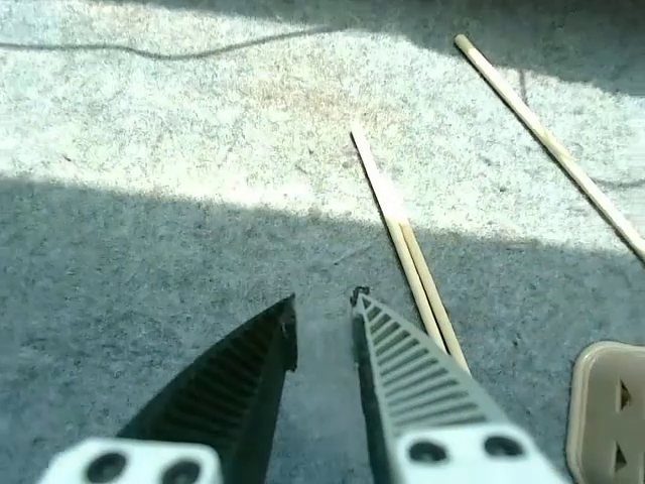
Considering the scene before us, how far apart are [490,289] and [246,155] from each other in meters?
0.143

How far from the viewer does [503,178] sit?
0.244 metres

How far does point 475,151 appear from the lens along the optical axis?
9.69 inches

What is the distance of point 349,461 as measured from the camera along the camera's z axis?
21.2cm

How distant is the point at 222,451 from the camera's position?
79 millimetres

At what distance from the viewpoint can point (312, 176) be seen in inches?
9.29

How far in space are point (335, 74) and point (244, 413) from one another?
0.205m

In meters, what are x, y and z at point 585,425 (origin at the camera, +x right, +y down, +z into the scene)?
(0.125, 0.087, 0.217)

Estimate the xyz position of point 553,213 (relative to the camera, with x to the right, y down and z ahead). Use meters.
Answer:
(0.123, -0.015, 0.243)

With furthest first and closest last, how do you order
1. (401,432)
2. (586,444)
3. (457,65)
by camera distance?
1. (457,65)
2. (586,444)
3. (401,432)

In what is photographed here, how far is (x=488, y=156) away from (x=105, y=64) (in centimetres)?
20.8

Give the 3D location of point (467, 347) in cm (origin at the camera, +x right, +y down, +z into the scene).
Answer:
(7.1, 5.2, 22.6)

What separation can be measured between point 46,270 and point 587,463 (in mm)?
269

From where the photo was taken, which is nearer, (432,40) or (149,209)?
(149,209)

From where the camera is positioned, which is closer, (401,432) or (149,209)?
(401,432)

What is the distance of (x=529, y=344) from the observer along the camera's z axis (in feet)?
0.751

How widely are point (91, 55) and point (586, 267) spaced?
0.923ft

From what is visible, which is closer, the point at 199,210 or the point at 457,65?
the point at 199,210

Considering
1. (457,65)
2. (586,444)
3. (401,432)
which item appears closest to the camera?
(401,432)

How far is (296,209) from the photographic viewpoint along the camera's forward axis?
23.2cm

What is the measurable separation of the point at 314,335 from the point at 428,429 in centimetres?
13.9

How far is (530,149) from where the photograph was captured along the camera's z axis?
249 millimetres

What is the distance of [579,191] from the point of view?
0.247m
